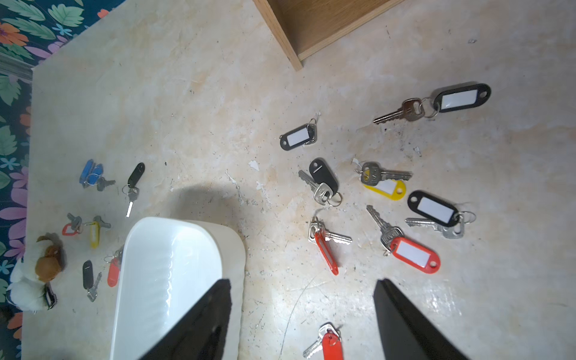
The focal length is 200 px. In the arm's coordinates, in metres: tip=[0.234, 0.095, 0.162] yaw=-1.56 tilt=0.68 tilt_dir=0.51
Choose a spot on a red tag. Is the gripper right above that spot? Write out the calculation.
Red tag: pixel (417, 255)
Spot straight below the gripper: (344, 237)
Offset right in the image ≈ 0.074 m
Offset up in the image ≈ -0.013 m
Image right, in the arm's axes = (cos(yaw), sin(yaw)) = (cos(-1.56), sin(-1.56)) = (0.011, -1.000)
Image up, in the arm's axes = (-sin(yaw), cos(yaw)) = (1.000, 0.011)
Move = offset right × image right + offset up × image up = 0.074 × (0.011, -1.000) + (-0.013) × (1.000, 0.011) = (-0.012, -0.074) m
New position = tip + move = (0.234, 0.095) + (-0.012, -0.074) = (0.222, 0.021) m
Length of the move = √((-0.012)² + (-0.074)²) = 0.075 m
Lined up (within 0.02 m)? 0.075 ≥ 0.02, so no
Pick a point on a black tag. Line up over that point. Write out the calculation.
Black tag: pixel (321, 173)
Spot straight below the gripper: (344, 237)
Offset right in the image ≈ -0.027 m
Offset up in the image ≈ 0.072 m
Image right, in the arm's axes = (cos(yaw), sin(yaw)) = (cos(-1.56), sin(-1.56)) = (0.011, -1.000)
Image up, in the arm's axes = (-sin(yaw), cos(yaw)) = (1.000, 0.011)
Move = offset right × image right + offset up × image up = -0.027 × (0.011, -1.000) + 0.072 × (1.000, 0.011) = (0.072, 0.028) m
New position = tip + move = (0.234, 0.095) + (0.072, 0.028) = (0.306, 0.123) m
Length of the move = √(0.072² + 0.028²) = 0.077 m
Lined up already (within 0.02 m)? 0.077 ≥ 0.02, so no
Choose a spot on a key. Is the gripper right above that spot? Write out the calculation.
Key: pixel (411, 111)
Spot straight below the gripper: (344, 237)
Offset right in the image ≈ 0.076 m
Offset up in the image ≈ 0.134 m
Image right, in the arm's axes = (cos(yaw), sin(yaw)) = (cos(-1.56), sin(-1.56)) = (0.011, -1.000)
Image up, in the arm's axes = (-sin(yaw), cos(yaw)) = (1.000, 0.011)
Move = offset right × image right + offset up × image up = 0.076 × (0.011, -1.000) + 0.134 × (1.000, 0.011) = (0.135, -0.075) m
New position = tip + move = (0.234, 0.095) + (0.135, -0.075) = (0.369, 0.020) m
Length of the move = √(0.135² + (-0.075)²) = 0.154 m
Lined up (within 0.02 m)? 0.154 ≥ 0.02, so no
